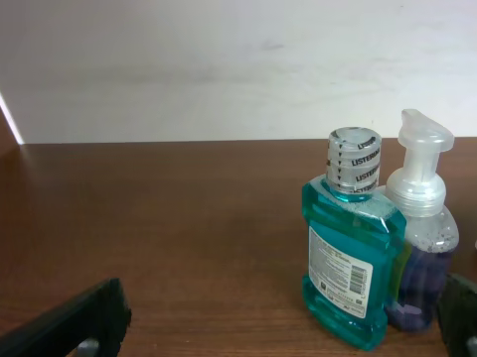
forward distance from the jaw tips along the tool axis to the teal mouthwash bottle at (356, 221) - 9.6 cm.
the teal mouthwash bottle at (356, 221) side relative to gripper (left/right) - Right.
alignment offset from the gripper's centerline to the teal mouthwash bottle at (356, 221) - 4.4 cm right; 3.8 cm down.
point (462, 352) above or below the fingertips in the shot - Below.
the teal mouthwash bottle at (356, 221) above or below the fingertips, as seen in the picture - Above.
